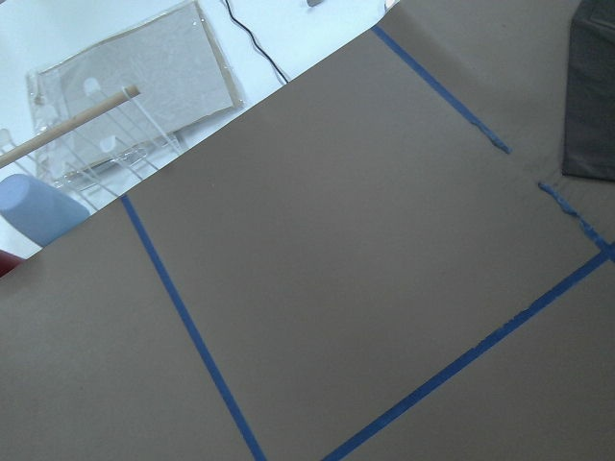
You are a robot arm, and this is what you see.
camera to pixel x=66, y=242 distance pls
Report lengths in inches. That's 22.7 inches.
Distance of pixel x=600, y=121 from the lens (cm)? Roughly 50.1 centimetres.
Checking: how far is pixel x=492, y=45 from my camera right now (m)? I'd say 0.563 metres.
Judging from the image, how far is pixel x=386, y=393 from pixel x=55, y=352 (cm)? They're about 38.5 centimetres apart.
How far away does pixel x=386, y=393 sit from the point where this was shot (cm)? The depth is 44.4 centimetres.
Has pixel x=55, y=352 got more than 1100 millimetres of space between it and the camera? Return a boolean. False
